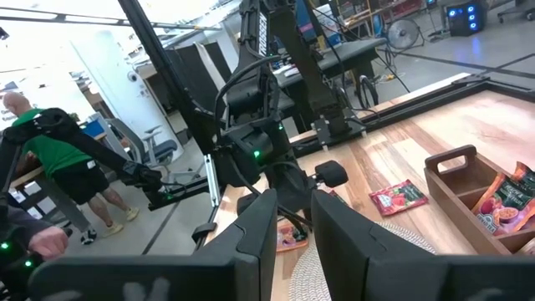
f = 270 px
**Question:** A card covers exactly one half of the image, right or left. Which half must it be if the red strawberry sachet seen at (402, 196) is showing?
**Answer:** left

**Question:** Suppose a caption reads 'the red tea sachet seen at (504, 208) appears on the right side of the red strawberry sachet seen at (402, 196)'. Is the caption correct?
**Answer:** yes

**Question:** To make the centring error on the brown wooden tray seen at (469, 180) worse, should the camera be rotated right or left?
**Answer:** left

